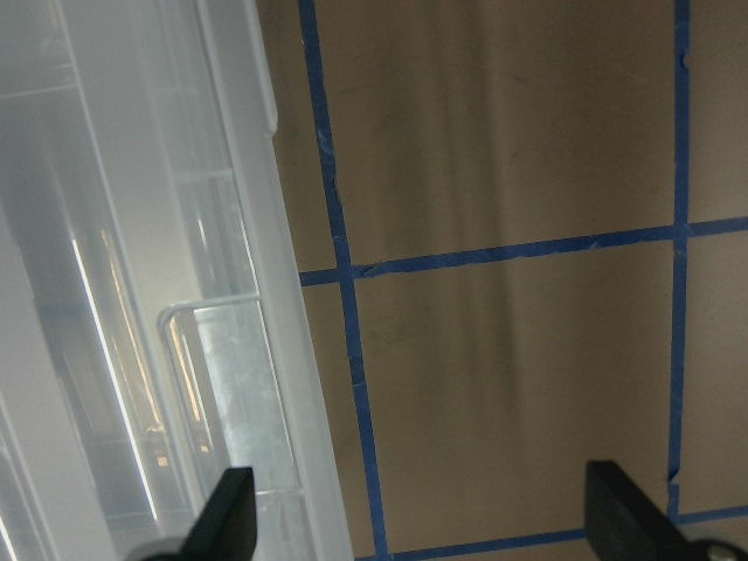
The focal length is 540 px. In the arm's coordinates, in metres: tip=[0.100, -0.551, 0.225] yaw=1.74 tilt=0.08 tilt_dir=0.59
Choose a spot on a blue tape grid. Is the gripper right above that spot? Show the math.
Blue tape grid: pixel (346, 274)
Where the gripper would land: (382, 302)
Gap right in the picture ≈ -0.026 m
Gap up in the picture ≈ 0.022 m
Picture right, in the arm's axes = (cos(yaw), sin(yaw)) = (cos(1.74), sin(1.74)) = (-0.168, 0.986)
Picture up, in the arm's axes = (-sin(yaw), cos(yaw)) = (-0.986, -0.168)
Move = gap right × picture right + gap up × picture up = -0.026 × (-0.168, 0.986) + 0.022 × (-0.986, -0.168) = (-0.017, -0.029) m
New position = tip + move = (0.100, -0.551) + (-0.017, -0.029) = (0.083, -0.580) m
Length of the move = √((-0.017)² + (-0.029)²) = 0.034 m
Lined up (within 0.02 m)? 0.034 ≥ 0.02, so no
